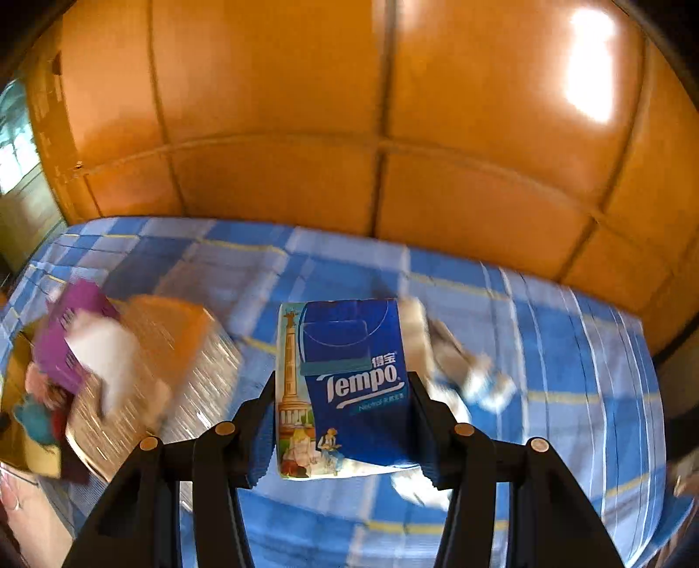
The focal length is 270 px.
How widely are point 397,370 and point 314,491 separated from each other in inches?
7.21

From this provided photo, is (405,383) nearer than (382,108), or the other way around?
(405,383)

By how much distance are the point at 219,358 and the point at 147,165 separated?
1.534ft

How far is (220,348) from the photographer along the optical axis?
8.30 inches

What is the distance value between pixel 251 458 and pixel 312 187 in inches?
15.58

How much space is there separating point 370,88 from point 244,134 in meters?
0.199

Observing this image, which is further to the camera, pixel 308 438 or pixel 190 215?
pixel 190 215

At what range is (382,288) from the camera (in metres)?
0.351

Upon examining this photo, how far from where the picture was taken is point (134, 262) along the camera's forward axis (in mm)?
370

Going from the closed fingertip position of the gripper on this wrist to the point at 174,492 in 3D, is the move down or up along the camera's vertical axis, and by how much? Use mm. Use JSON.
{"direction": "down", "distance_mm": 20}

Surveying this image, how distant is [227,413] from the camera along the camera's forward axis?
23.2 cm

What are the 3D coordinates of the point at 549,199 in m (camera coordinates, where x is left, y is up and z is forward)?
(-0.316, 0.162, 0.300)

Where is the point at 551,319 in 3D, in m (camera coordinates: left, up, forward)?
(-0.327, -0.023, 0.331)

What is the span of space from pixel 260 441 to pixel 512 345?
0.340m

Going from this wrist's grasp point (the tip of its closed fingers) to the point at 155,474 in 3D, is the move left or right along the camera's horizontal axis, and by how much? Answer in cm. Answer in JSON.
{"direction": "left", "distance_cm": 5.1}

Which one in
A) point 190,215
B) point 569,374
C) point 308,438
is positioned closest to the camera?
point 308,438

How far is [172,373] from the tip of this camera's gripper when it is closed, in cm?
12.6

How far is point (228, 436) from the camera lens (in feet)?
0.221

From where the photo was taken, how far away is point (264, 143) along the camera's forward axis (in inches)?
13.29

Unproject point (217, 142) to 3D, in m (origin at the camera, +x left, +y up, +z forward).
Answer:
(0.204, 0.262, 0.340)

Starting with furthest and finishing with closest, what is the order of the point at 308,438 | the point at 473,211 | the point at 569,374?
the point at 473,211 > the point at 569,374 > the point at 308,438

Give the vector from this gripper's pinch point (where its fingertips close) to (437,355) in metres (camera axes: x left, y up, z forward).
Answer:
(-0.099, -0.018, 0.146)

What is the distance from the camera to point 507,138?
0.257 metres

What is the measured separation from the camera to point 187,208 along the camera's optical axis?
45.6 cm

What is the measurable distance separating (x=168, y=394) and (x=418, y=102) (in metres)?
0.397

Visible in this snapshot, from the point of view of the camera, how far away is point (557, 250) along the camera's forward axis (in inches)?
14.07

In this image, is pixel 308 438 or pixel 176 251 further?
pixel 176 251
